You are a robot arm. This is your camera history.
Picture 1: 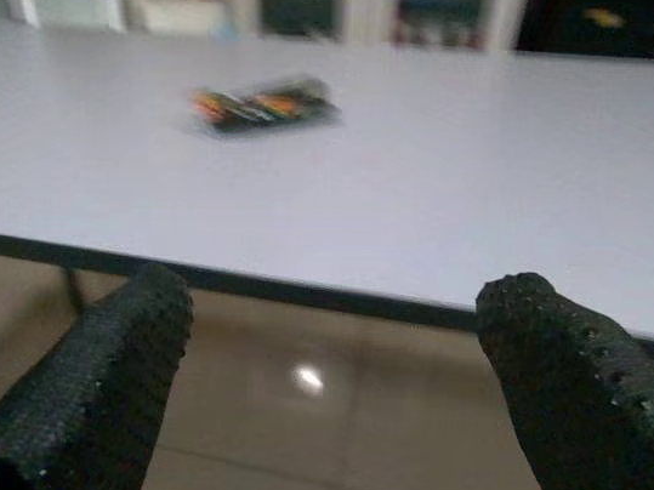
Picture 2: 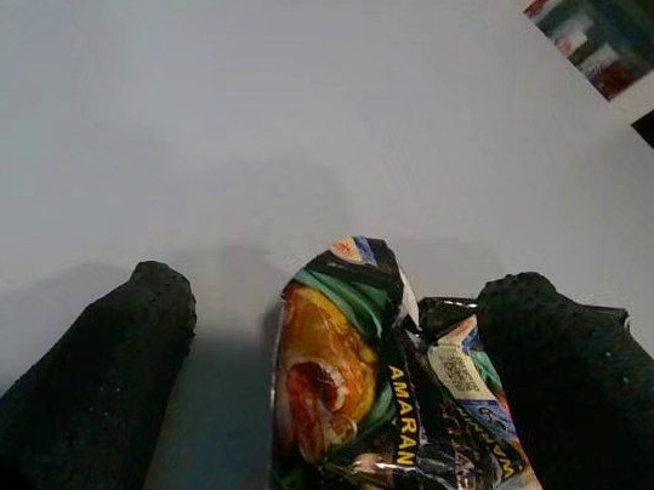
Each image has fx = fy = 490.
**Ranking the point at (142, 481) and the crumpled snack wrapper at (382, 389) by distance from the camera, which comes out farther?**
the crumpled snack wrapper at (382, 389)

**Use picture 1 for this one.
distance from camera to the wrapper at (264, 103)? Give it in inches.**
15.3 inches

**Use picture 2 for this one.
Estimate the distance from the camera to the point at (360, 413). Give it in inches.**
3.5 inches

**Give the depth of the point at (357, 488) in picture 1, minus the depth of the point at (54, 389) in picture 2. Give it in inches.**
31.5 inches

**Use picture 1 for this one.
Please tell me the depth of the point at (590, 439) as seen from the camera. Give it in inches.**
2.7 inches

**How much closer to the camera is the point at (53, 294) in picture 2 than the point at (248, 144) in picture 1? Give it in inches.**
11.5 inches

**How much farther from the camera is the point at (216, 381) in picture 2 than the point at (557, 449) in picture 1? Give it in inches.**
0.8 inches

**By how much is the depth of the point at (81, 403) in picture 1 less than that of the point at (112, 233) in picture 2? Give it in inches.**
1.8 inches

